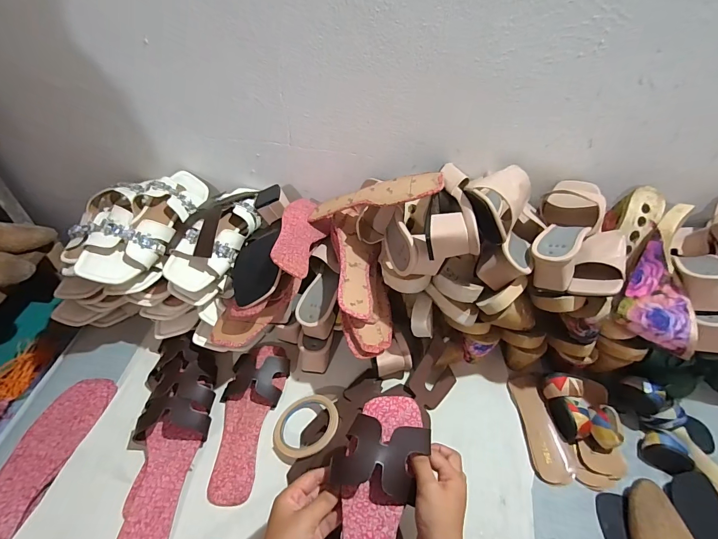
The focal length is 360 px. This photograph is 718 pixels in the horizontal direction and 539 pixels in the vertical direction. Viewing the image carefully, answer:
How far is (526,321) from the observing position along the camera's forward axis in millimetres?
572

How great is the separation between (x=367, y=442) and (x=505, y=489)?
273mm

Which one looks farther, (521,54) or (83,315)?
(83,315)

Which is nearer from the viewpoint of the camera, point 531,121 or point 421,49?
point 421,49

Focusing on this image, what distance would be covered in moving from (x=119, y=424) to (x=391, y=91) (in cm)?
64.8

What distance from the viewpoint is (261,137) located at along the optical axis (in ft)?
2.11

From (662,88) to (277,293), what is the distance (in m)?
0.65

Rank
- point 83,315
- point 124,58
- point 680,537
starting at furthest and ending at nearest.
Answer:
1. point 83,315
2. point 124,58
3. point 680,537

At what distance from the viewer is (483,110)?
578 millimetres

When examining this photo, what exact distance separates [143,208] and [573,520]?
815 millimetres

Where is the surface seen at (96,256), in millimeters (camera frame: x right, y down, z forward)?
(-381, -19, 526)

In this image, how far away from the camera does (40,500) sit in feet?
1.52

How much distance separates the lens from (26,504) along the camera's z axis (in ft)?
1.50

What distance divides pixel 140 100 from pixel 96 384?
1.533ft

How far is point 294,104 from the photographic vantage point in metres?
0.60

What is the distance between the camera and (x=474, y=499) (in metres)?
0.51

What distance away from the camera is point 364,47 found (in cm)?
52.4

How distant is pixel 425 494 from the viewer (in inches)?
14.20

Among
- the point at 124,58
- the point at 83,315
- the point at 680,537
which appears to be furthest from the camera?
the point at 83,315

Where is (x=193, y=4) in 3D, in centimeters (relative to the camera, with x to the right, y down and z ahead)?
(-23.4, -37.5, 51.3)

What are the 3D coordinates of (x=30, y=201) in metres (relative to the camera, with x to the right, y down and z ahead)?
(-0.687, -0.142, 0.760)

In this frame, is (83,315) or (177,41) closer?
(177,41)

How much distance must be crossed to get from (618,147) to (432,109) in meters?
0.32
